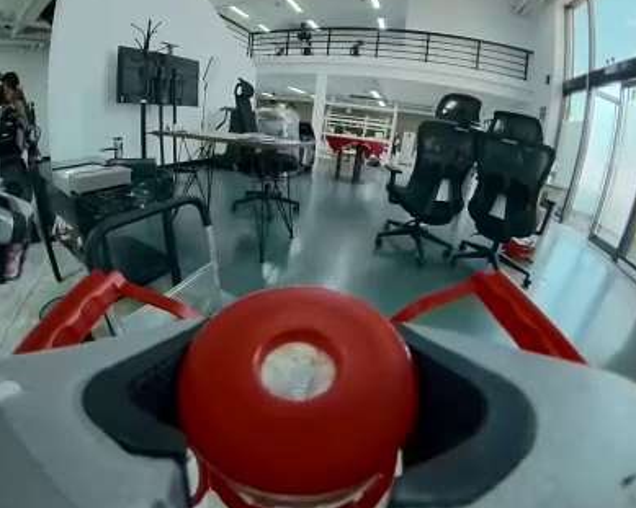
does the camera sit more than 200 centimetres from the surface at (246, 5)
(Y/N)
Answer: Y
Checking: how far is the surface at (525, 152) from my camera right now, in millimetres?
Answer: ~1097 millimetres
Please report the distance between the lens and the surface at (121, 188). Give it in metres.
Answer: ~0.848 metres
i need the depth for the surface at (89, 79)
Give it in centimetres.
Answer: ~155.5 centimetres
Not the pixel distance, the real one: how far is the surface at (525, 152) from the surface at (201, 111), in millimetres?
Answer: ~3926 millimetres
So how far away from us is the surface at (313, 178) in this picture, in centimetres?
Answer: ~378.1 centimetres
